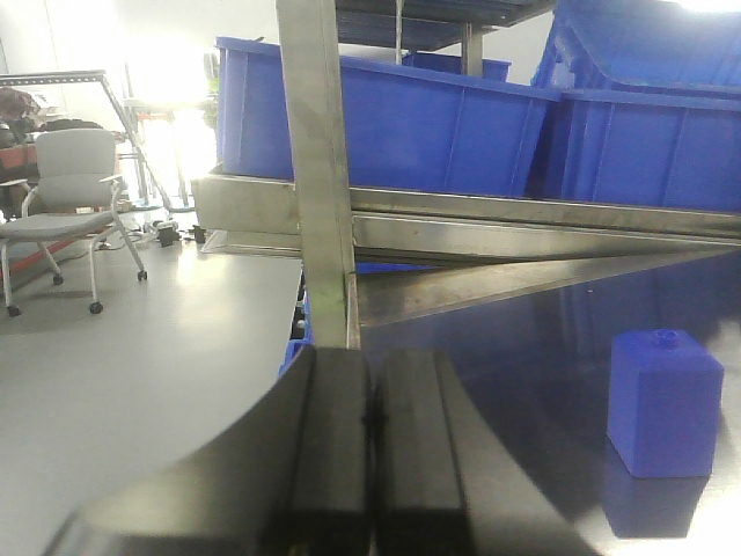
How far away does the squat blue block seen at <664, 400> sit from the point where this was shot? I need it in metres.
approx. 0.302 m
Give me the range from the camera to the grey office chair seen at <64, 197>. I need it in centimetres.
approx. 273.3 cm
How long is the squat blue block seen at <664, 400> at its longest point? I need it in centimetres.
approx. 8.0 cm
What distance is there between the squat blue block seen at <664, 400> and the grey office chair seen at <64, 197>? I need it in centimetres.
approx. 289.8 cm
